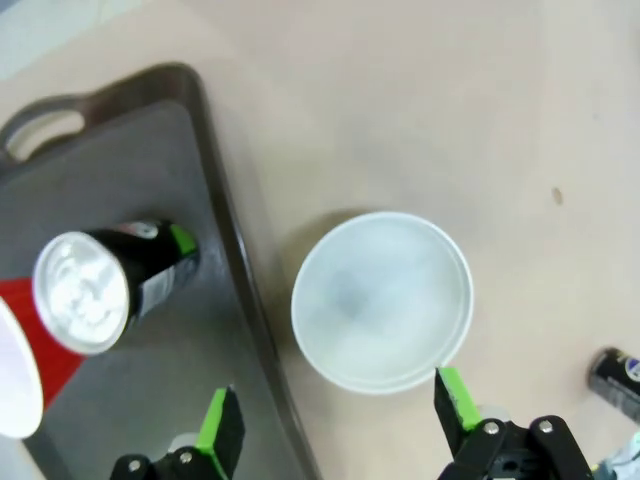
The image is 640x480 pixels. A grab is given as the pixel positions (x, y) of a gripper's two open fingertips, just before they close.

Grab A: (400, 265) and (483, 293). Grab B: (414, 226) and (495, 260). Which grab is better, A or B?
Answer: A

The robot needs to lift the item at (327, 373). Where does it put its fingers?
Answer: [[261, 321], [351, 311]]

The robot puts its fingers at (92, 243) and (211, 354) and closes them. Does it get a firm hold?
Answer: No

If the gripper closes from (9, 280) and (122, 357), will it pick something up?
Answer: No

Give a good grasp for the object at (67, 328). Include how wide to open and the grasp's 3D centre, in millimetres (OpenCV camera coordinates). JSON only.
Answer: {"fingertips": [[82, 211], [139, 350]], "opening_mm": 75, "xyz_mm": [-103, 18, 156]}

